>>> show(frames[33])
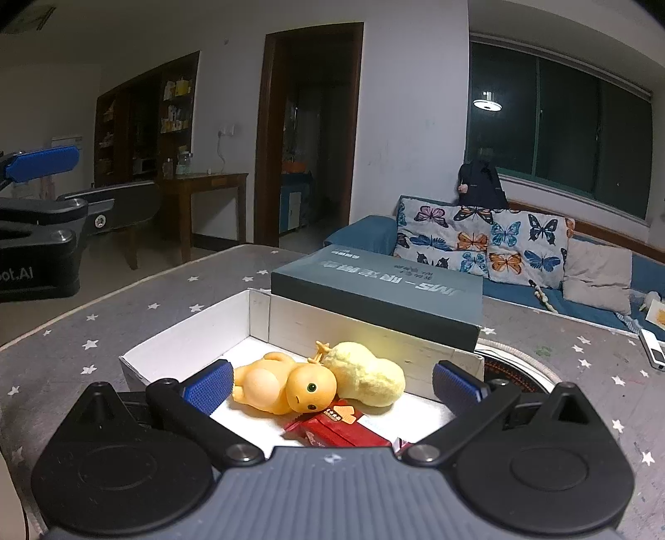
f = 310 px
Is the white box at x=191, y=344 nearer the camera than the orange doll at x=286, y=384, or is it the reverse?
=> The orange doll
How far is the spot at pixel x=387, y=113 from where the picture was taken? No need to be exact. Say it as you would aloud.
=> One hundred ninety-one centimetres
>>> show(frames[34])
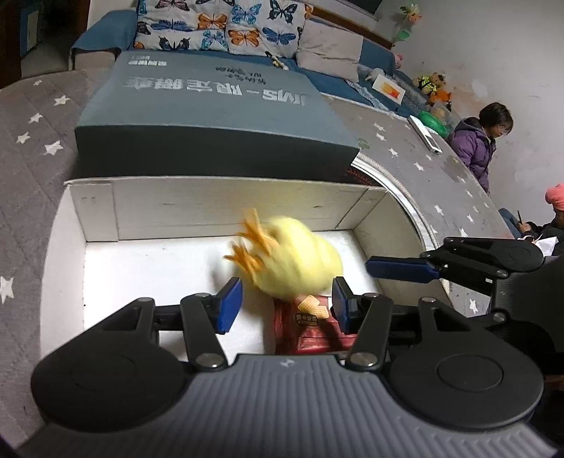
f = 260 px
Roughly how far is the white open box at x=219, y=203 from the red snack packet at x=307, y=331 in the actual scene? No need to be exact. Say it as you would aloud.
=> Eleven centimetres
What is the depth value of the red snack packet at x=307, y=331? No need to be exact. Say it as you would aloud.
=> Seventeen centimetres
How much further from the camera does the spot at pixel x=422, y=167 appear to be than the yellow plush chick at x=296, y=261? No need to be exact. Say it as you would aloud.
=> Thirty-five centimetres
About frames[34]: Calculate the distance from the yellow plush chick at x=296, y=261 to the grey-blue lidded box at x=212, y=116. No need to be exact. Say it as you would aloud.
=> Fifteen centimetres
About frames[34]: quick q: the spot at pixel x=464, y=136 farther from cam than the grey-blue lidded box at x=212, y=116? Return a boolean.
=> True
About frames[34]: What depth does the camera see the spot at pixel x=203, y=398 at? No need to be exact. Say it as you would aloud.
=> Four centimetres
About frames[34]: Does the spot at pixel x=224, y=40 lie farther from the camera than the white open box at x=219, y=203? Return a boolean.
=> True
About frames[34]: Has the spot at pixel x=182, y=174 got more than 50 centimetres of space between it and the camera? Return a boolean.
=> False
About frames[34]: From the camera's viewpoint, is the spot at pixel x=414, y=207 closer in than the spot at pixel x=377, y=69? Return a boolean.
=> True
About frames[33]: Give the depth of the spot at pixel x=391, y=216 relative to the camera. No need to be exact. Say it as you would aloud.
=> Two hundred fifteen centimetres
